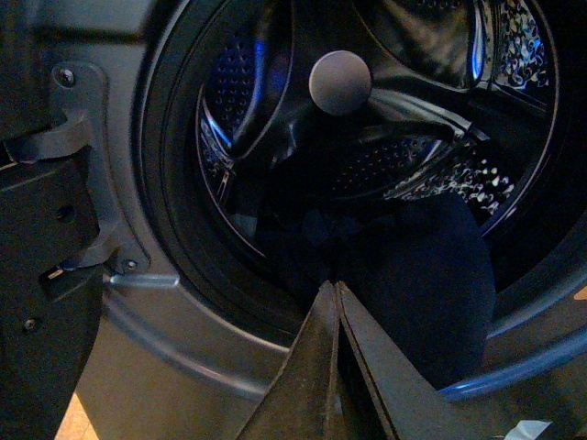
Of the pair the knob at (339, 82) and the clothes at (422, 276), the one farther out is the knob.
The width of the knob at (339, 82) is 10.7 centimetres.
